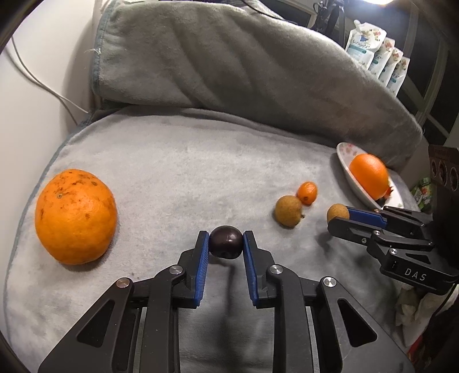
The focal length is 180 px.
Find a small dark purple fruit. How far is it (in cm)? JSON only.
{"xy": [225, 242], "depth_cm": 10.8}
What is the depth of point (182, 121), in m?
0.243
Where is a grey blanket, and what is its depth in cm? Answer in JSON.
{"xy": [172, 172], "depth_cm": 17.5}
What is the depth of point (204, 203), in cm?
15.9
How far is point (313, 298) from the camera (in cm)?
6.3
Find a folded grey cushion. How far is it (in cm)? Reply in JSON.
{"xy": [229, 63], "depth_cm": 19.7}
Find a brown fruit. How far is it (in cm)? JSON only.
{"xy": [337, 212], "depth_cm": 14.3}
